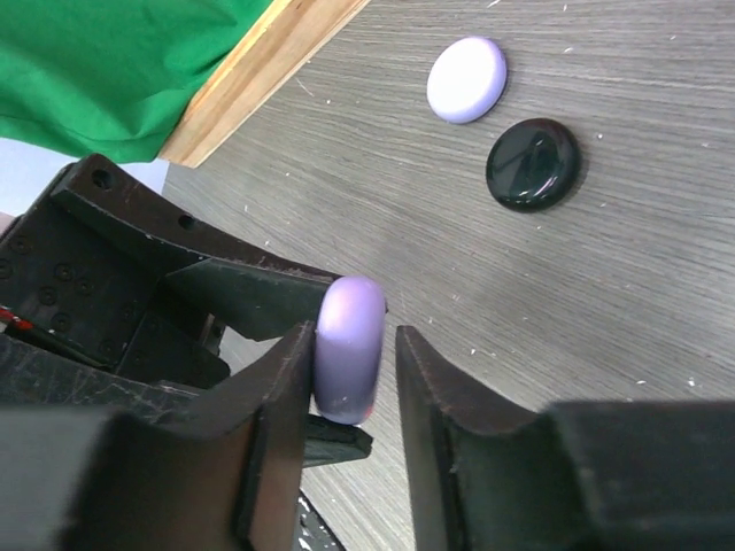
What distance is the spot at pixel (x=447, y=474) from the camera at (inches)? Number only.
2.7
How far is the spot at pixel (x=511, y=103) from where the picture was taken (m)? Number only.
0.257
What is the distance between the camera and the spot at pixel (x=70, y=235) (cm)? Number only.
15.5
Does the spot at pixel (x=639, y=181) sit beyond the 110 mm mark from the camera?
yes
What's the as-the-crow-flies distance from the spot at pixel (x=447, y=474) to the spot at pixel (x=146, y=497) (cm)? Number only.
4.3
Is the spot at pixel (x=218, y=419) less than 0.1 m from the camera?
yes
